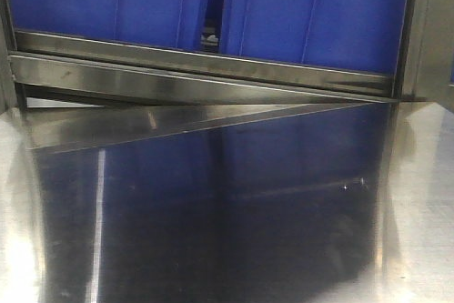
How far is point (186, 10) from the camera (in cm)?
71.1
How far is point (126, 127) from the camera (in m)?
0.683
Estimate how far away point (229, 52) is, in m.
0.717
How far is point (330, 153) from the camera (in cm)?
77.3
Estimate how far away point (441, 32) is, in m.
0.624
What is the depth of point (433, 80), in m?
0.641
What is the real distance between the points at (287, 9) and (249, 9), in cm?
6.0
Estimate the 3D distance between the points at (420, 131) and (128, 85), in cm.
44.3
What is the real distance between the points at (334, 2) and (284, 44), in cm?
9.5
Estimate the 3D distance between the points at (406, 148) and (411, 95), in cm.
8.4
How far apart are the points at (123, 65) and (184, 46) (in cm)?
11.3
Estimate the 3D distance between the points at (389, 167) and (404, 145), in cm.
5.2
